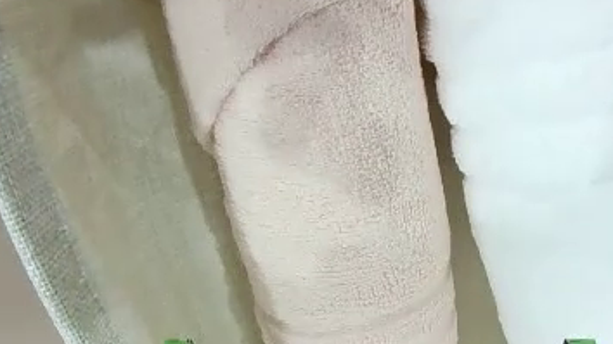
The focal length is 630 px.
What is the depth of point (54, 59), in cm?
14.3
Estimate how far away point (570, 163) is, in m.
0.173
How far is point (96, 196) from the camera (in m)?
0.157
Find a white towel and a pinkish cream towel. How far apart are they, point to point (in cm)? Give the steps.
White towel: pixel (568, 144), depth ≈ 16.9 cm
Pinkish cream towel: pixel (326, 178), depth ≈ 17.9 cm
Difference across the image ≈ 6.8 cm
Depth difference = 17.9 - 16.9 = 1.0 cm
Total distance = √(difference across the image² + depth difference²) = √(6.8² + 1.0²) = 6.9 cm
